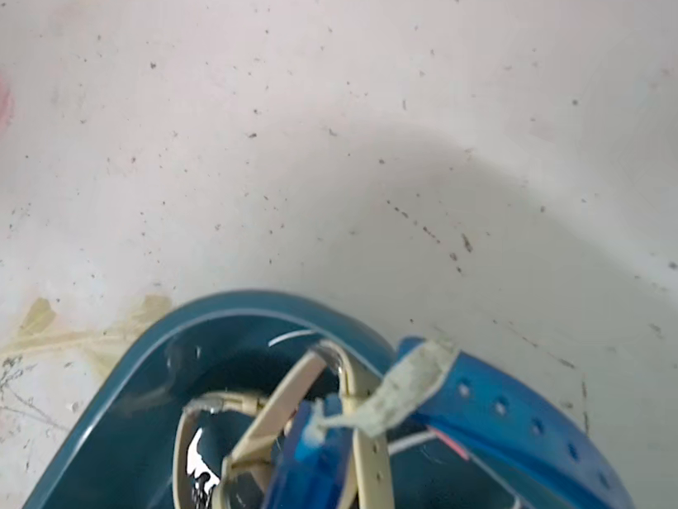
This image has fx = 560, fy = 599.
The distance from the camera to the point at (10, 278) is 23.2 cm.
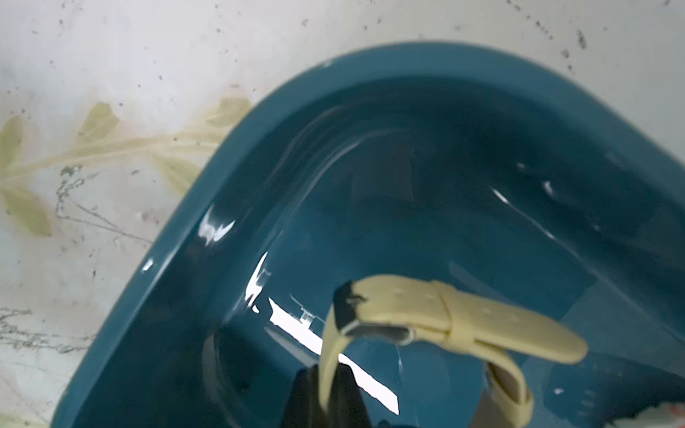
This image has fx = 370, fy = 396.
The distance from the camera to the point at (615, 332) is 13.5 cm.
